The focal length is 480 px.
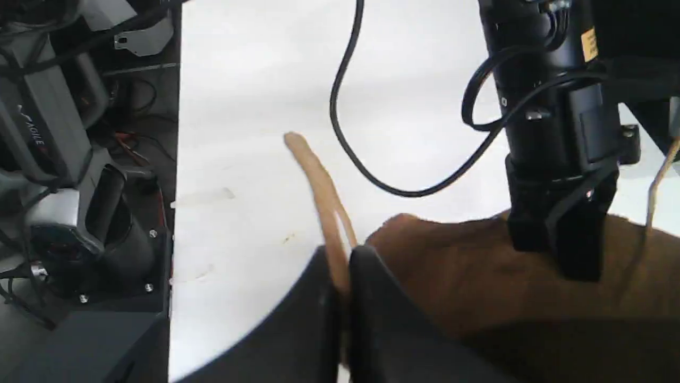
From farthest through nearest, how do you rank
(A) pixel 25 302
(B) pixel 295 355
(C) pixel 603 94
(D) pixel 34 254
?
(A) pixel 25 302
(D) pixel 34 254
(C) pixel 603 94
(B) pixel 295 355

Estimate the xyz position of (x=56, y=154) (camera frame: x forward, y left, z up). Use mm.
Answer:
(397, 235, 8)

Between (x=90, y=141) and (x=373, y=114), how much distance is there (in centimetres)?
43.2

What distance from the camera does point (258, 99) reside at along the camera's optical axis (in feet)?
2.582

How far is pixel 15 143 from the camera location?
38.4cm

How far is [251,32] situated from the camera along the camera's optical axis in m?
0.898

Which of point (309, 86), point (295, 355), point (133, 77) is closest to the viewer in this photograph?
point (295, 355)

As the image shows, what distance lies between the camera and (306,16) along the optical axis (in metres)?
0.932

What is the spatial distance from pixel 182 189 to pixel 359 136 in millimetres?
269

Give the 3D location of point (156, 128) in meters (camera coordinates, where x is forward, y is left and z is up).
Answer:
(1.799, 0.696, 0.132)

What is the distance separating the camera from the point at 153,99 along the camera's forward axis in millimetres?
1908

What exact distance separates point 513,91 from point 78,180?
36.4 centimetres

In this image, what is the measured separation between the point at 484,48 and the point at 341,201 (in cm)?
42.6

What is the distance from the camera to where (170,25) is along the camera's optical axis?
7.338 ft

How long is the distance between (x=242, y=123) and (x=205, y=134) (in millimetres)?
58

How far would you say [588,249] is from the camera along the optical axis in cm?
29.8

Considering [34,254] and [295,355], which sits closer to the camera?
[295,355]

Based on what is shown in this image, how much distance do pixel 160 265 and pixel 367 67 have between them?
0.471m

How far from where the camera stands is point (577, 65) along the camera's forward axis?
290 mm

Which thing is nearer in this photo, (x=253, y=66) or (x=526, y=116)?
(x=526, y=116)

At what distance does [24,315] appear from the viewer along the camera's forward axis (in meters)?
0.558

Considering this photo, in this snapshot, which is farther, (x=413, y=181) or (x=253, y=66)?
(x=253, y=66)

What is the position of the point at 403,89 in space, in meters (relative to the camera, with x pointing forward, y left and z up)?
(0.807, -0.098, 0.126)
